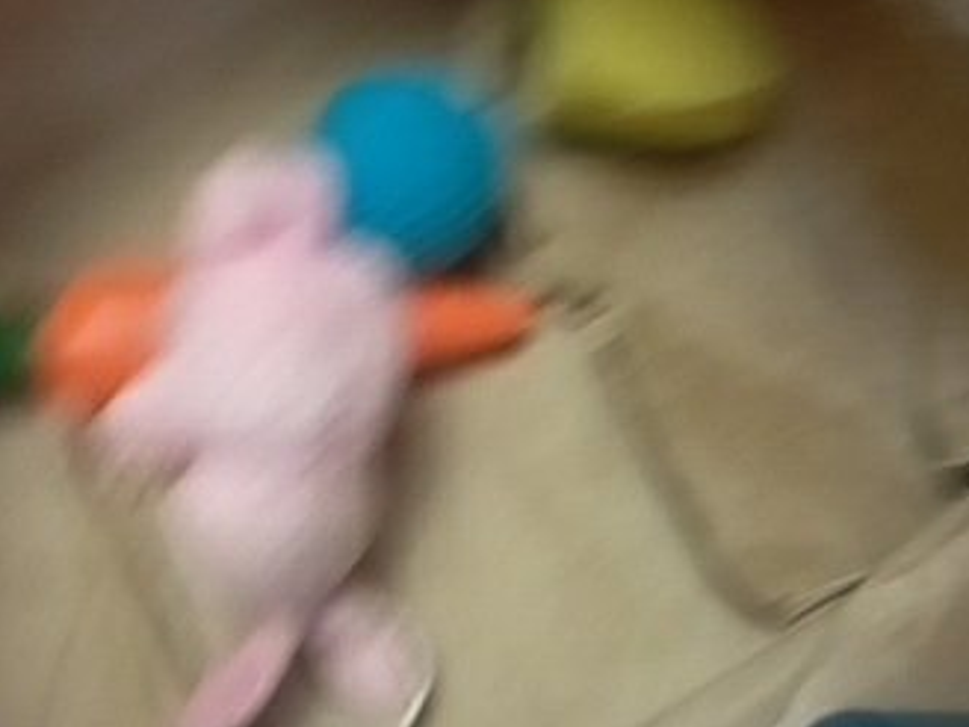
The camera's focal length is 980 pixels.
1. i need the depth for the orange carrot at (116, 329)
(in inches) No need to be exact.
7 in.
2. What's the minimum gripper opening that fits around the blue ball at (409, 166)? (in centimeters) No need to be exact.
3 cm.
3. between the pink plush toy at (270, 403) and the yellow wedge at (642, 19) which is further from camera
The yellow wedge.
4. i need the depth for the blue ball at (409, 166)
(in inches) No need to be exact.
7 in.
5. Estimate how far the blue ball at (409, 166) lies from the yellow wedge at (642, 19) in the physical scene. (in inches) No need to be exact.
2 in.
